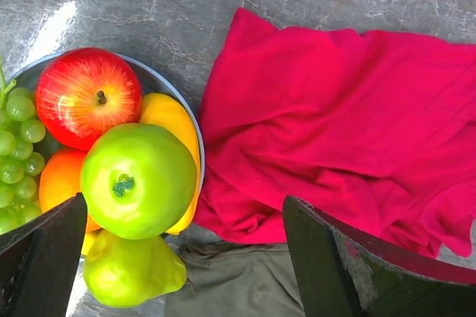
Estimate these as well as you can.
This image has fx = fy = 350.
Tell me the sideways offset of the red cloth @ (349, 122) relative to the end effector.
Answer: Right 146 millimetres
Closer to the TCP: the green fruit @ (138, 177) or the red apple?
Answer: The green fruit
How far away does the red cloth sit from the point where this was shot?
Answer: 310 millimetres
